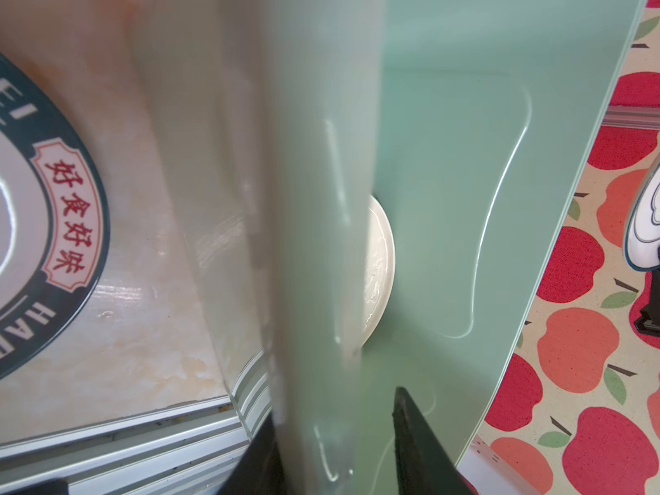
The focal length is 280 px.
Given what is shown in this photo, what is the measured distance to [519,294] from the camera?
0.867 ft

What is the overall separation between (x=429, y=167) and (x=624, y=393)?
2.314 ft

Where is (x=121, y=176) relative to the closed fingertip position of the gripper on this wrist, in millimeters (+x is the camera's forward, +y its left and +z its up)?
(80, 132, 89)

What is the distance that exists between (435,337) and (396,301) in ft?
0.21

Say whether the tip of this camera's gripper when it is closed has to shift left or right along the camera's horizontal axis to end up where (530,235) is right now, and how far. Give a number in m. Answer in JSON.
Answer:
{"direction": "right", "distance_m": 0.181}

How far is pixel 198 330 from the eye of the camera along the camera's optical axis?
0.806 ft

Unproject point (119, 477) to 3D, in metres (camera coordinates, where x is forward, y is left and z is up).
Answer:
(0.246, 0.174, -0.180)

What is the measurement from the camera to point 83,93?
153mm

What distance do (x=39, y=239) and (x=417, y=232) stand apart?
310 mm

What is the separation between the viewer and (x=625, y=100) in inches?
24.17

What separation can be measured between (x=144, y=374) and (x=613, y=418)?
871 mm

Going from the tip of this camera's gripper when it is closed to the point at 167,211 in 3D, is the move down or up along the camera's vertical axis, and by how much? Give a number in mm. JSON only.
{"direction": "up", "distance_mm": 72}

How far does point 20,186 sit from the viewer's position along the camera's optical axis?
0.15 metres

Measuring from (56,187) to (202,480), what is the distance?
308 millimetres

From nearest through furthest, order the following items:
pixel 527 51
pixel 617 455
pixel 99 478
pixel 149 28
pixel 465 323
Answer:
pixel 149 28
pixel 527 51
pixel 99 478
pixel 465 323
pixel 617 455

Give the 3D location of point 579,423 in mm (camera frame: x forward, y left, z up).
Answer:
(603, -571, -376)

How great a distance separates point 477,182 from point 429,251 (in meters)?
0.09

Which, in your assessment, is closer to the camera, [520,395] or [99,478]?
[99,478]

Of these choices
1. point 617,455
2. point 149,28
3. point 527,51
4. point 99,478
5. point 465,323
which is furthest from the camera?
point 617,455

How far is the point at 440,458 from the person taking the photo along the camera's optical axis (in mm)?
63

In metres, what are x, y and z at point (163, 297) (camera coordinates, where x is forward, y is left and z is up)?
(0.218, 0.124, -0.035)

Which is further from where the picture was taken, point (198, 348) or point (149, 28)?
point (198, 348)

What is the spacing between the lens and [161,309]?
0.22 m

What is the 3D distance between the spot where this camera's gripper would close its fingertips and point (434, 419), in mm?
249

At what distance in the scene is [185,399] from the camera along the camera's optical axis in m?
0.26

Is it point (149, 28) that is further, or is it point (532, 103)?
point (532, 103)

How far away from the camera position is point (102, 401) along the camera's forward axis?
0.705ft
